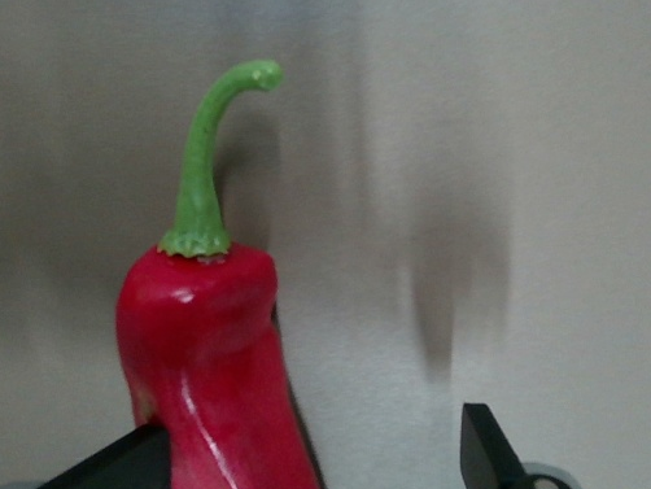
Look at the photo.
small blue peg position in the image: Not in view
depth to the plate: Not in this picture
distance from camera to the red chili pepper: 0.13 meters
